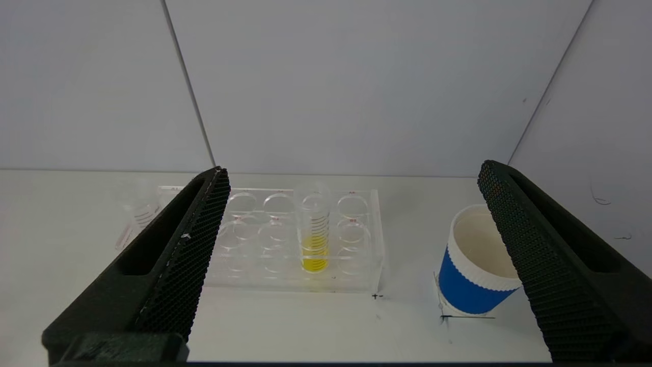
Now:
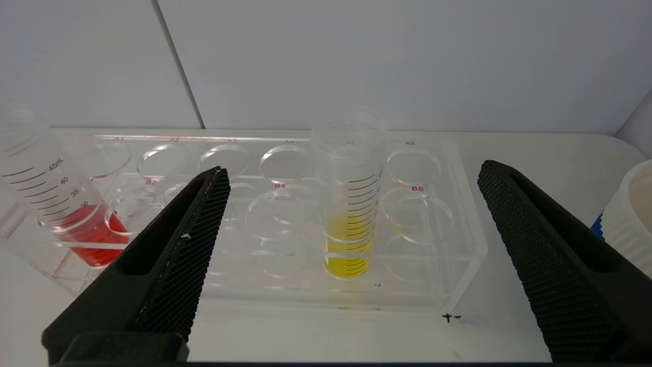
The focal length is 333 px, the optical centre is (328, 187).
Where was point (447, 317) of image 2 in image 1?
[374, 296]
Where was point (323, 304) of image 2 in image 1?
[300, 288]
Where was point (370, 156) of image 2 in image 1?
[321, 208]
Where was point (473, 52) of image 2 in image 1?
[399, 131]
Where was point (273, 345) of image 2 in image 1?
[270, 312]
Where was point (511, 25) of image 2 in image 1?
[419, 117]
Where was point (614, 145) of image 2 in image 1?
hidden
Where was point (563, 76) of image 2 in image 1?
[458, 145]
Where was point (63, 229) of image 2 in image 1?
hidden
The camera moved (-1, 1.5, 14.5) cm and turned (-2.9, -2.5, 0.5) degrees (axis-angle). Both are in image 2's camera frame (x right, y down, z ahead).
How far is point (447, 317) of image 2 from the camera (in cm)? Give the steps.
Same point in image 1: (374, 296)
Lens distortion: small
With the camera's turn undone = (374, 296) rotated by (2.9, 2.5, -0.5) degrees = (389, 278)
Shift in x = 389 − 447 = -58 px
Pixels from centre = 389 − 328 = 61 px
Depth = (focal length × move right − pixels from centre × move ahead) / shift = (333 × (-1) − 61 × 14.5) / (-58) = (-333 − 884.5) / (-58) = -1217.5 / (-58) = 21.0 cm
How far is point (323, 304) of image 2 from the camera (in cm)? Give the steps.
Same point in image 1: (300, 288)
Lens distortion: small
With the camera's turn undone = (300, 288) rotated by (2.9, 2.5, -0.5) degrees = (316, 270)
Shift in y = 270 − 304 = -34 px
Pixels from centre = 270 − 187 = 83 px
Depth = (focal length × move down − pixels from centre × move ahead) / shift = (333 × 1.5 − 83 × 14.5) / (-34) = (499.5 − 1203.5) / (-34) = -704 / (-34) = 20.7 cm
